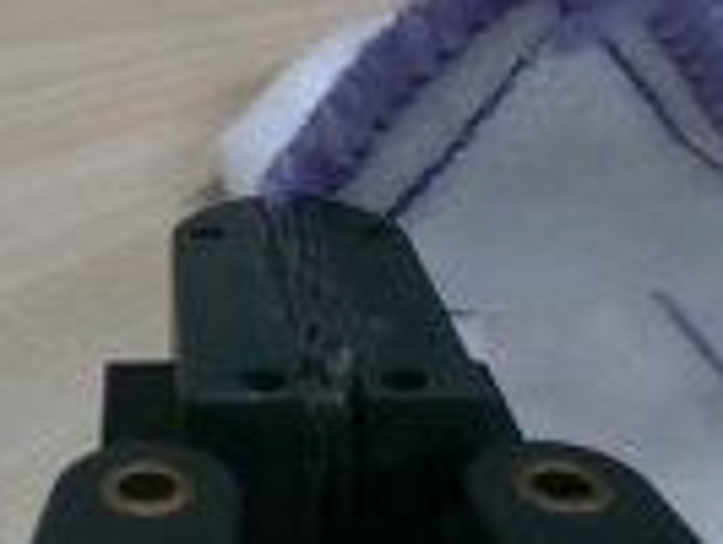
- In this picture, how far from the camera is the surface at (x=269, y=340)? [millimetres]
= 87
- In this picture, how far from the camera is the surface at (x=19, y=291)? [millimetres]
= 174
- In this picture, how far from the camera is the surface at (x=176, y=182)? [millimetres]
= 204
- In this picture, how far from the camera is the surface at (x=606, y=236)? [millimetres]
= 142
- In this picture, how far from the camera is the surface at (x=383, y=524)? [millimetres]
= 80
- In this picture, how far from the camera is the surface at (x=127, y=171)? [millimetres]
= 201
